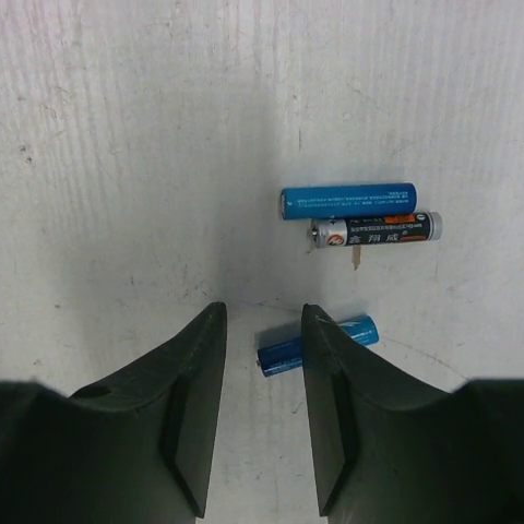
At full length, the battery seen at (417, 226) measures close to 4.3 cm.
